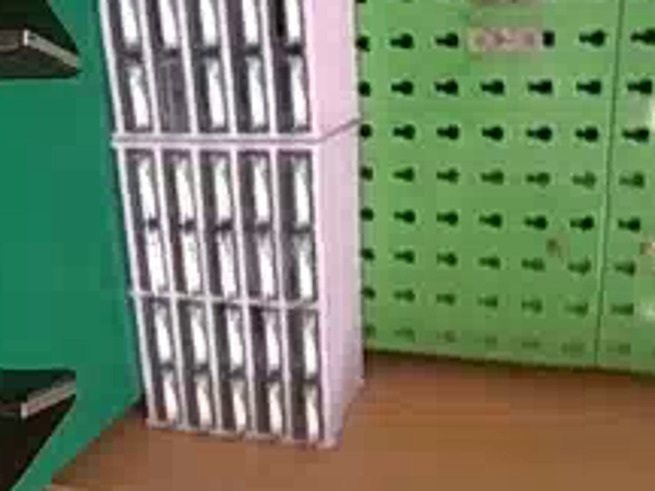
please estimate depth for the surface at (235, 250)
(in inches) Roughly 26.5 inches from the viewpoint.
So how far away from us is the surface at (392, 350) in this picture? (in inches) Around 35.0 inches.
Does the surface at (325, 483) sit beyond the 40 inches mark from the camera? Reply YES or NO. NO
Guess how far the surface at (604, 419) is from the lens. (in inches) The depth is 28.1 inches.
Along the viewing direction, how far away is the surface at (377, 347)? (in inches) It's roughly 32.6 inches from the lens.
